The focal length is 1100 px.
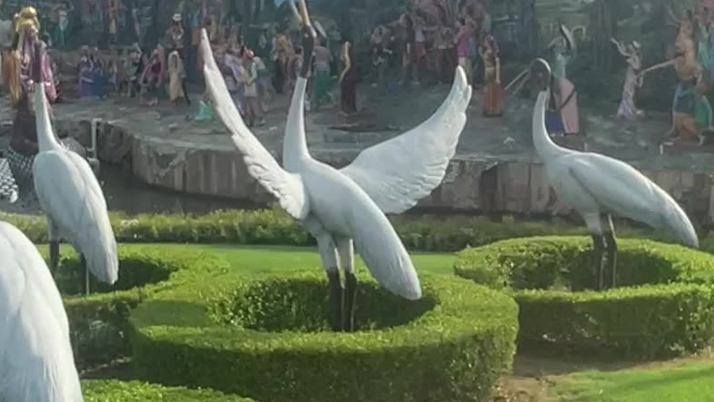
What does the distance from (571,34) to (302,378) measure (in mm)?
18344

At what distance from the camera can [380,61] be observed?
88.9ft

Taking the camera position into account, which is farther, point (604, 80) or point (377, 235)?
point (604, 80)

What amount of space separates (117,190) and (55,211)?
54.8 feet

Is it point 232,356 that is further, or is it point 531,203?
point 531,203

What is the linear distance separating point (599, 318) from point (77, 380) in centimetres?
472

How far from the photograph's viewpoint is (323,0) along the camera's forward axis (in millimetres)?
29195

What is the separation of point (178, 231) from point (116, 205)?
25.6ft

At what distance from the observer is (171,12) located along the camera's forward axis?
111ft

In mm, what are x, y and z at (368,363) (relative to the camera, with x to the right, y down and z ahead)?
(64, 888, 6056)

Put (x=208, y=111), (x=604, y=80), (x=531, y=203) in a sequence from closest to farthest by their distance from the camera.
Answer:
(x=531, y=203) → (x=604, y=80) → (x=208, y=111)

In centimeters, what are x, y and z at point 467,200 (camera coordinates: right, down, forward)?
(191, -2, 1900)

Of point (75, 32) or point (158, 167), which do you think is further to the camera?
point (75, 32)

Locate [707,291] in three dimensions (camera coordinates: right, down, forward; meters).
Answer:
(2.54, 0.66, 7.86)

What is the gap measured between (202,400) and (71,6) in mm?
34479

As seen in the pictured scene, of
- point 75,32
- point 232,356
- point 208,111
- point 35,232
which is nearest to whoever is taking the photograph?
point 232,356

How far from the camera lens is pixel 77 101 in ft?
115

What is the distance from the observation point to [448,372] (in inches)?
247

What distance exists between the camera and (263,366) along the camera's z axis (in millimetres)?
6066

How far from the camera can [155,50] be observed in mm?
32964

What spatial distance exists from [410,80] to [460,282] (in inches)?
756

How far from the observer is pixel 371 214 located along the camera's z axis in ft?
21.3

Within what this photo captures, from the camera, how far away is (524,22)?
24.4 m
